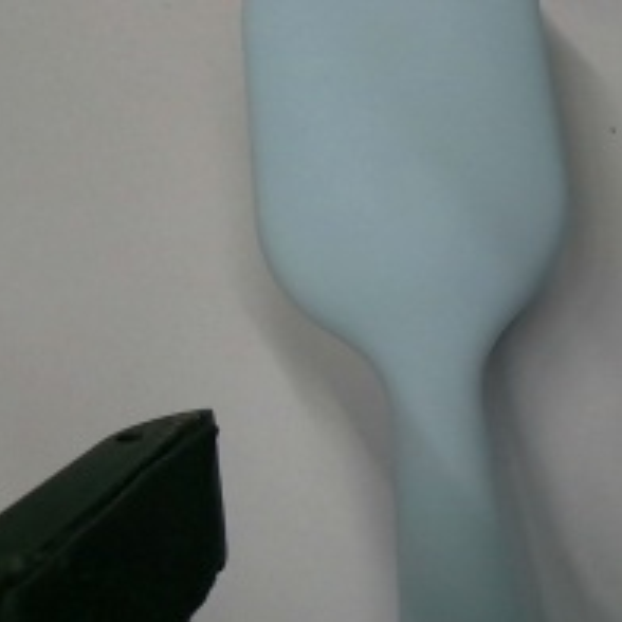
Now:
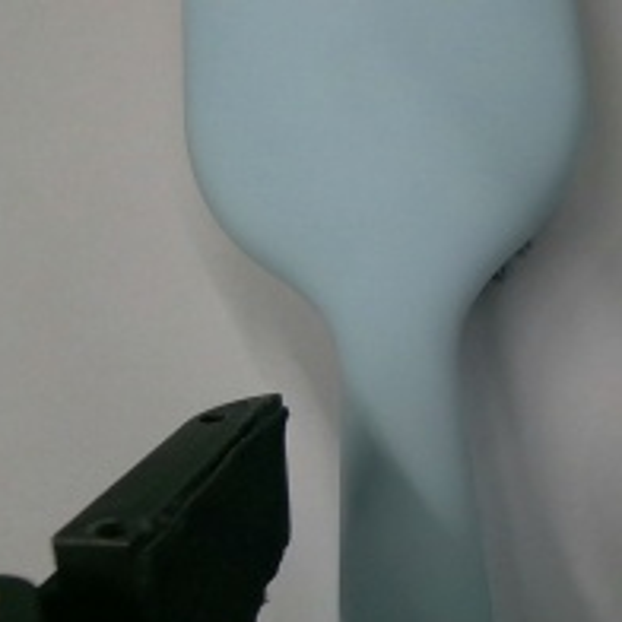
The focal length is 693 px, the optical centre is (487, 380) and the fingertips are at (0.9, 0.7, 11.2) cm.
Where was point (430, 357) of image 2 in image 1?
[460, 389]
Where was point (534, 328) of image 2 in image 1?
[530, 369]
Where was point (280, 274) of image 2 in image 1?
[339, 335]
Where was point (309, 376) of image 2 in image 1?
[349, 414]
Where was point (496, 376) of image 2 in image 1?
[505, 407]
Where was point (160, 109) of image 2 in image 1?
[209, 200]
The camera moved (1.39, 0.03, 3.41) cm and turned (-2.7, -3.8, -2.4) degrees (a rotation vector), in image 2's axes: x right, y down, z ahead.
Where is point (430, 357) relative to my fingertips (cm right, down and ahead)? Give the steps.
In image 1: (460, 389)
Lens distortion: small
With the camera's turn undone = (460, 389) rotated by (2.7, 3.8, 2.4) degrees = (506, 356)
Parallax in x = 506 - 430 = 76 px
Pixels from centre = 506 - 487 = 19 px
Depth = (focal length × move right - pixels from centre × move ahead) / parallax = (693 × 1.39 - 19 × 3.41) / 76 = (963.27 - 64.79) / 76 = 898.48 / 76 = 11.8 cm
Right of the camera = (x - centre x) × depth / focal length = (430 - 487) × 11.8 / 693 = -1.0 cm
Down from the camera = (y - centre y) × depth / focal length = (357 - 380) × 11.8 / 693 = -0.4 cm
From the fingertips = (right, down, depth) - fingertips = (-1.0, -0.4, 11.8) - (0.9, 0.7, 11.2) = (-1.9, -1.1, 0.6) cm
Between the fingers? maybe
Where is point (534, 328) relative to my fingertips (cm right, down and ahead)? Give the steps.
In image 1: (530, 369)
Lens distortion: small
With the camera's turn undone = (530, 369) rotated by (2.7, 3.8, 2.4) degrees = (578, 339)
Parallax in x = 578 - 534 = 44 px
Pixels from centre = 578 - 487 = 91 px
Depth = (focal length × move right - pixels from centre × move ahead) / parallax = (693 × 1.39 - 91 × 3.41) / 44 = (963.27 - 310.31) / 44 = 652.96 / 44 = 14.8 cm
Right of the camera = (x - centre x) × depth / focal length = (534 - 487) × 14.8 / 693 = 1.0 cm
Down from the camera = (y - centre y) × depth / focal length = (328 - 380) × 14.8 / 693 = -1.1 cm
From the fingertips = (right, down, depth) - fingertips = (1.0, -1.1, 14.8) - (0.9, 0.7, 11.2) = (0.1, -1.8, 3.6) cm
Between the fingers? no
